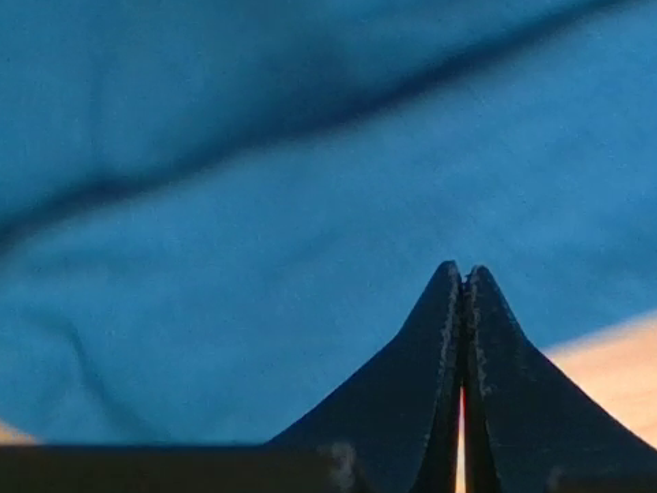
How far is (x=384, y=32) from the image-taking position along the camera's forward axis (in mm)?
173

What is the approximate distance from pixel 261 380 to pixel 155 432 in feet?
0.11

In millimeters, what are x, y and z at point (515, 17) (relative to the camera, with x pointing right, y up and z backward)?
(38, 46, -173)

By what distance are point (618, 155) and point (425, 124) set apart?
0.05m

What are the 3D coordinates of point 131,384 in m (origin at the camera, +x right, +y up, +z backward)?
(-0.050, -0.035, -0.245)

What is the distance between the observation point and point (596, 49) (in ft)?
0.59

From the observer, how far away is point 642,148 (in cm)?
20.4

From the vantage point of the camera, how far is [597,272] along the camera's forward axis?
0.24 metres

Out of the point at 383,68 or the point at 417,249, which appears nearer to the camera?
the point at 383,68

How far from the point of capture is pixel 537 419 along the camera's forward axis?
0.271 feet

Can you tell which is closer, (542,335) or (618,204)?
(618,204)

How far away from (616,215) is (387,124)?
0.233 feet

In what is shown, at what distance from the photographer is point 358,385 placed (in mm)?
95

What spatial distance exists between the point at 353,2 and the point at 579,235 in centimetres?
9.5

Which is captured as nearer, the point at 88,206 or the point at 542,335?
the point at 88,206

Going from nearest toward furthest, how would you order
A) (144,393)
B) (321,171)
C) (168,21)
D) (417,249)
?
1. (168,21)
2. (321,171)
3. (417,249)
4. (144,393)

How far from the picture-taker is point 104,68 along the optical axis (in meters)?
0.17

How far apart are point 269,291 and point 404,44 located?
79 mm

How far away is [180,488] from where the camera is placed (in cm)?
3.4

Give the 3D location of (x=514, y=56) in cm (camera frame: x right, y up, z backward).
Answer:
(3.9, 4.0, -18.0)

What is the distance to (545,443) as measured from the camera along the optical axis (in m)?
0.08

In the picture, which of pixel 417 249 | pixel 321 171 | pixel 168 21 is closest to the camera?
pixel 168 21
